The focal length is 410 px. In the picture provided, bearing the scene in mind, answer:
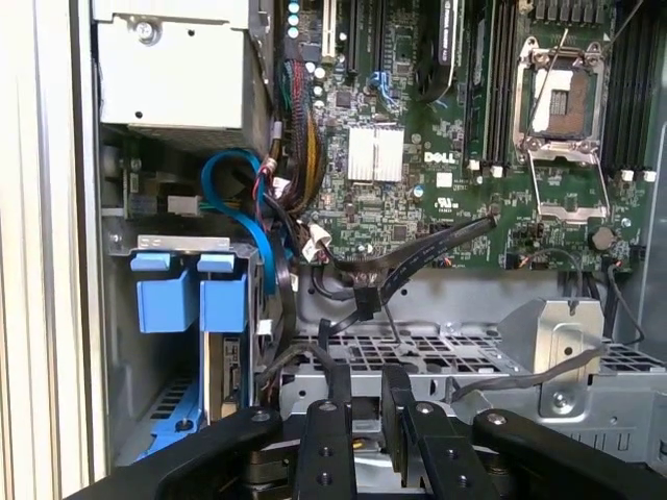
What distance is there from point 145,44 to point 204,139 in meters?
0.049

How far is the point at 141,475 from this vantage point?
8.6 cm

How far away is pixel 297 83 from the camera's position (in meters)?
0.252

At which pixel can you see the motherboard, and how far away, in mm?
(438, 156), 339 mm

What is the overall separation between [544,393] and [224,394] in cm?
21.8

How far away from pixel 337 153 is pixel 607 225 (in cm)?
24.8

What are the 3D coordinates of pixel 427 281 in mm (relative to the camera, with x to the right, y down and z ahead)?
(83, 24, 366)

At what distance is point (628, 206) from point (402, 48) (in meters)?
0.242

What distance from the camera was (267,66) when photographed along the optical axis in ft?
0.875

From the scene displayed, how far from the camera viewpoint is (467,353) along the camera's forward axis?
0.323 metres

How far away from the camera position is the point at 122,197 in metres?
0.210

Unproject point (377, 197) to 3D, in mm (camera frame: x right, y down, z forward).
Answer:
(36, -47, 340)

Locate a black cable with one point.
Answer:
(417, 261)

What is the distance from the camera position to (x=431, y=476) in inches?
3.35

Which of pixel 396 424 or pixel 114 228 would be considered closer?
pixel 396 424

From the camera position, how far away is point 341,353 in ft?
1.000

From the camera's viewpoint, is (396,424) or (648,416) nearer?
(396,424)

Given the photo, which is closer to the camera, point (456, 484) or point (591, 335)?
point (456, 484)

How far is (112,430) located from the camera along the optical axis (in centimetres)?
20.6
